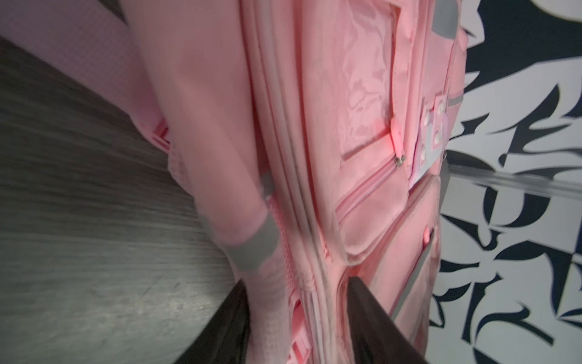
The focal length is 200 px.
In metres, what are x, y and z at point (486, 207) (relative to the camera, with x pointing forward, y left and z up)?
(0.659, -0.614, -0.099)

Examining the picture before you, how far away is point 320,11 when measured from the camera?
7.7cm

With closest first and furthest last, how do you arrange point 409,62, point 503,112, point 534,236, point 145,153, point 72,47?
point 72,47
point 145,153
point 409,62
point 503,112
point 534,236

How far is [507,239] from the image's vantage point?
0.611 m

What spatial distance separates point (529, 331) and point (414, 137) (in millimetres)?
751

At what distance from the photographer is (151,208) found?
0.106 meters

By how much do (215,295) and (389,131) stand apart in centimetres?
16.8

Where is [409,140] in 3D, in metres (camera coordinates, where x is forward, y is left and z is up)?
(0.177, -0.098, 0.028)

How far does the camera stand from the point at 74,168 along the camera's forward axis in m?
0.084

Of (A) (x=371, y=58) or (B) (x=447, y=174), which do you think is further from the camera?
(B) (x=447, y=174)

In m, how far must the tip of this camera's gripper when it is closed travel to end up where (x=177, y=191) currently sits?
0.080

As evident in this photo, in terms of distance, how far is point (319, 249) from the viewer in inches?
4.36

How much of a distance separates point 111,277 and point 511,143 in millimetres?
744

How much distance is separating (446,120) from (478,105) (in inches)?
9.07

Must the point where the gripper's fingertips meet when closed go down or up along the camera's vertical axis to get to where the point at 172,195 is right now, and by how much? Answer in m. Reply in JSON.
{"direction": "up", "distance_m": 0.041}

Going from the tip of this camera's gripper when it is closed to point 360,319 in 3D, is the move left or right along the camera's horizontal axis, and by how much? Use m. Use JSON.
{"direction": "right", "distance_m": 0.024}

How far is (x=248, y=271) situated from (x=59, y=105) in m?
0.094

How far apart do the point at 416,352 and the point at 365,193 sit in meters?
0.087

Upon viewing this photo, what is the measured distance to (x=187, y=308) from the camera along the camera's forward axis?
0.129m

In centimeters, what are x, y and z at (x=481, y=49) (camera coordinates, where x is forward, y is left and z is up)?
(32.0, -29.1, 18.5)

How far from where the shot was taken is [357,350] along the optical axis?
81mm

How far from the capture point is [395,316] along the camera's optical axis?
0.763ft

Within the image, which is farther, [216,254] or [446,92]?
[446,92]

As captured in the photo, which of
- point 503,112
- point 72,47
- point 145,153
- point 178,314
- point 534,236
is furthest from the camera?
point 534,236

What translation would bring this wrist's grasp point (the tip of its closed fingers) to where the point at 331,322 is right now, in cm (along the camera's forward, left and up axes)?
(3.7, -2.3, -3.8)

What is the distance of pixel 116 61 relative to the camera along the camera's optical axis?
0.083 meters

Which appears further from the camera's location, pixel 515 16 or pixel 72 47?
pixel 515 16
